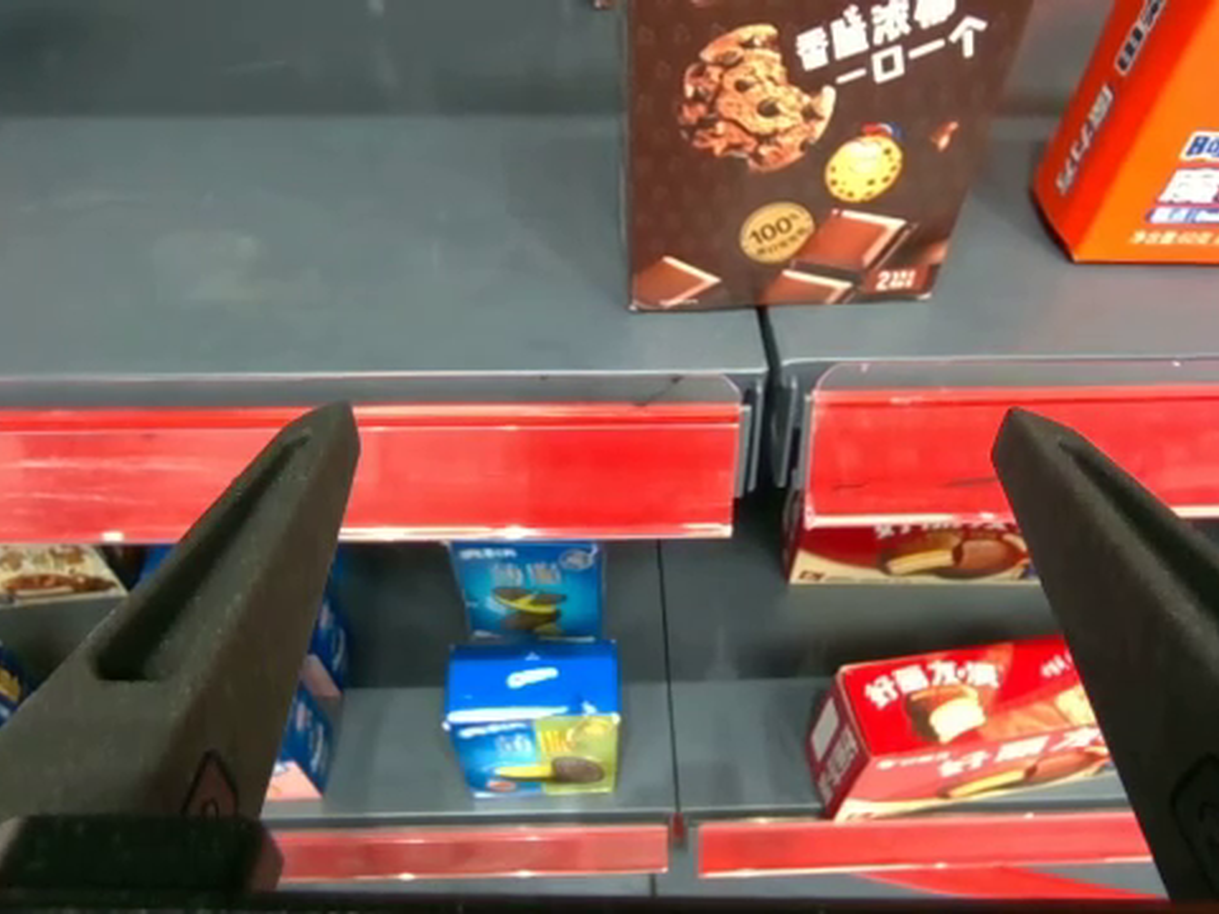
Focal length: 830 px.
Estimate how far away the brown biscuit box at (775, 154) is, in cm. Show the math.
Real size: about 8.3 cm
Edge pixels: (628, 154), (979, 154)
Size in the image = 979 - 628 = 351 px
Distance from the camera = focal length * real size / size in the image = 830 * 8.3 / 351 = 19.6 cm
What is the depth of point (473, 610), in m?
0.521
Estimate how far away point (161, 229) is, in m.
0.260
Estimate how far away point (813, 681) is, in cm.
54.6
